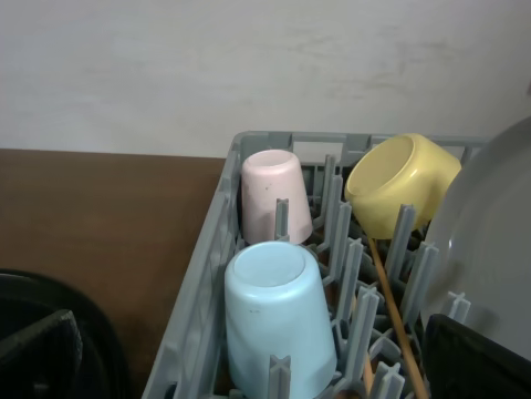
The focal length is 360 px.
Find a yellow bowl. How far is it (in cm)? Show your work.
Position in the image: (403, 173)
Edge pixels: (367, 234), (425, 138)
Size in the image = √((425 - 367)² + (234 - 138)²) = 112 px
True size ≈ 10.8 cm
Distance from the camera = focal length × true size / size in the image = 360 × 10.8 / 112 = 34.7 cm
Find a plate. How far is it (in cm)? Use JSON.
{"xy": [516, 233], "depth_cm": 26.0}
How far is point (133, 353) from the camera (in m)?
0.288
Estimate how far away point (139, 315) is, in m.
0.323
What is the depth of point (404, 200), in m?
0.332
